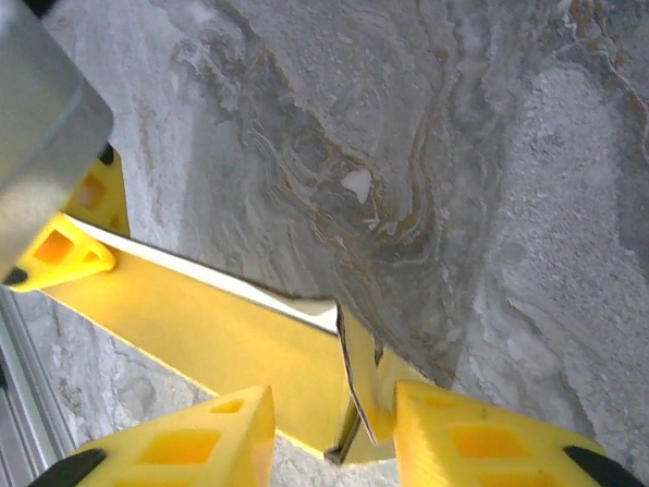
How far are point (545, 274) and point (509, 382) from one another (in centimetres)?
5.6

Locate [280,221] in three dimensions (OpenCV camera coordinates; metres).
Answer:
(-0.029, -0.014, 0.283)

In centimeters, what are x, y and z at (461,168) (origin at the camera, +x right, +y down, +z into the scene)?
(7.6, -4.2, 23.6)

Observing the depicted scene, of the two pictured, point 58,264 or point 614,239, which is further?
point 614,239

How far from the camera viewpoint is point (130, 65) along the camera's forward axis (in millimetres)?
392

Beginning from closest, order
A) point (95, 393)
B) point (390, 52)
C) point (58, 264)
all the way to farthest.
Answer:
point (58, 264), point (390, 52), point (95, 393)

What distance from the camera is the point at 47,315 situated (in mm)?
375

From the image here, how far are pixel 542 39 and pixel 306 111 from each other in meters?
0.147

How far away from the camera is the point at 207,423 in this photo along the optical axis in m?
0.073

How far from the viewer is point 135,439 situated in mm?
68

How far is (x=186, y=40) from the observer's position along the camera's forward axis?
0.362 metres

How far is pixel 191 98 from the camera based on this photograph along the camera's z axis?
1.133 ft

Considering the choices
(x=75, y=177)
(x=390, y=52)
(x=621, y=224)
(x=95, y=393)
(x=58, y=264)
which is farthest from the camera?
(x=95, y=393)

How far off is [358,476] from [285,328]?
15.5cm

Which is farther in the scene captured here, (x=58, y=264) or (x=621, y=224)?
(x=621, y=224)

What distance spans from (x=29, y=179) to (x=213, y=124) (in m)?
0.288

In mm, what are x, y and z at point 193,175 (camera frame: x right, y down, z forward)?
(-101, -52, 327)

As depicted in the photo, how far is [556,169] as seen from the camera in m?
0.214

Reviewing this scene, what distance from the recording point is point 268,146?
0.984ft

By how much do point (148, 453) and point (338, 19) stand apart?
29.9cm

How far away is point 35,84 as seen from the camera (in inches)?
2.02

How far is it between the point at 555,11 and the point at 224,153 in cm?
22.7

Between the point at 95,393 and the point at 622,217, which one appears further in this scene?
the point at 95,393
